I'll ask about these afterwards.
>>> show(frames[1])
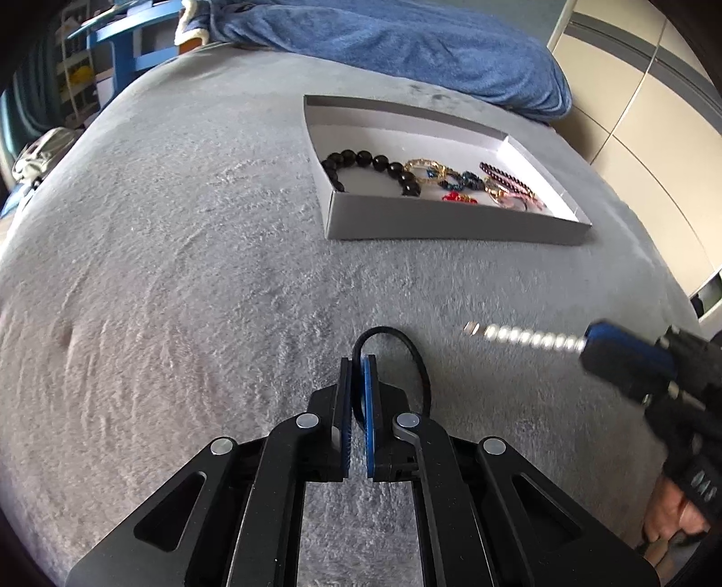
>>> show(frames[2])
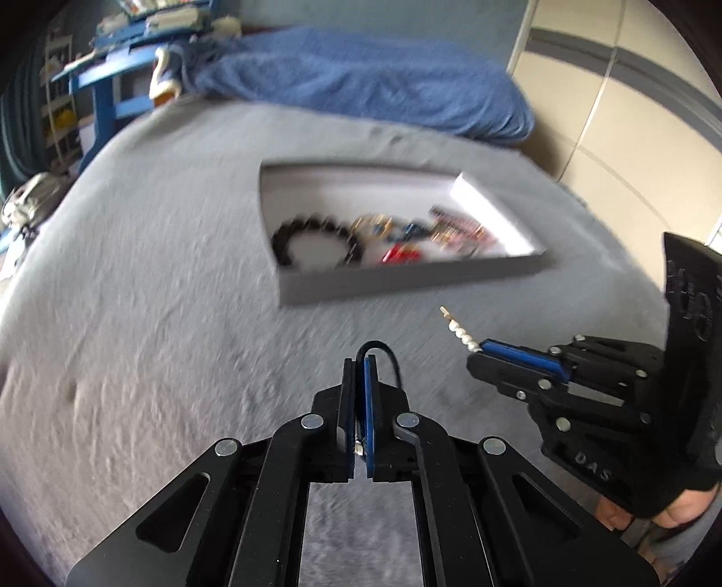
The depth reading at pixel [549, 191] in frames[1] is 0.273 metres.
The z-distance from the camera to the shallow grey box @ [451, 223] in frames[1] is 0.174 metres.
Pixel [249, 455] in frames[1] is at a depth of 0.071 metres.
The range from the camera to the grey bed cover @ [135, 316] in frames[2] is 0.156 metres.
